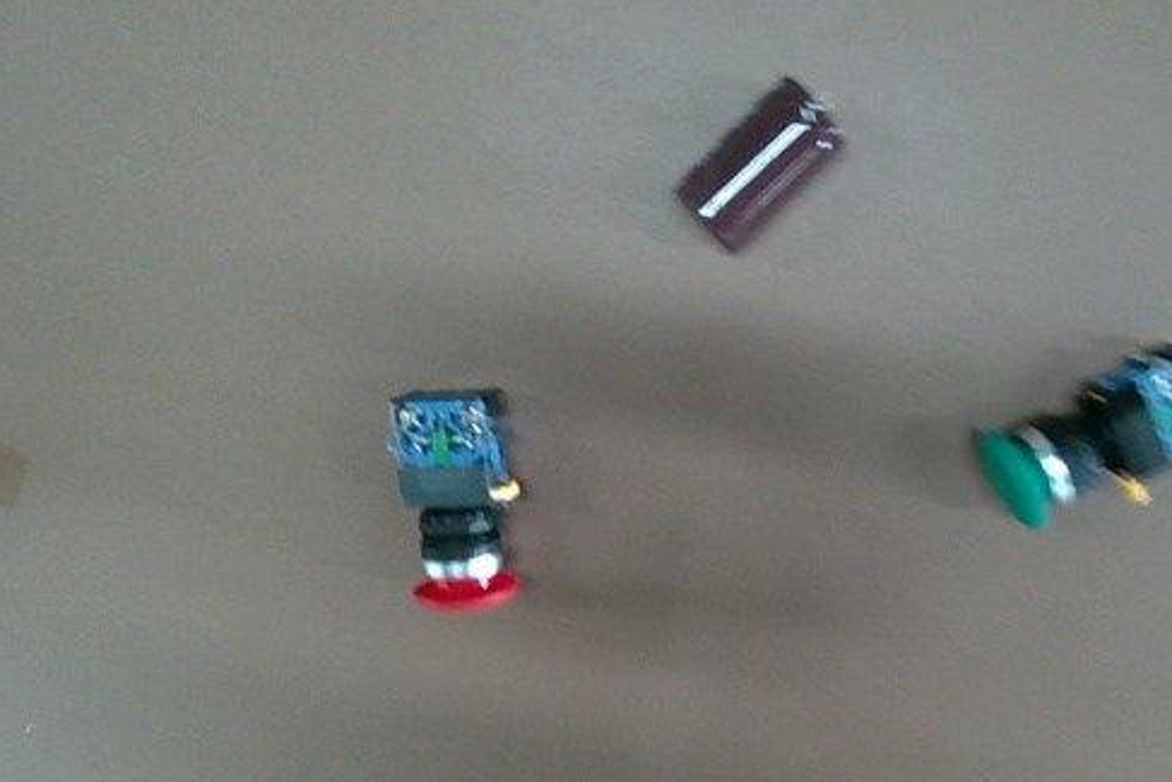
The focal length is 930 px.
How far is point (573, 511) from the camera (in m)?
0.359
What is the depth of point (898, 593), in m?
0.364
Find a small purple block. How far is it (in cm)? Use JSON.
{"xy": [790, 135], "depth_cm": 29.6}
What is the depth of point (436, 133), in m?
0.319
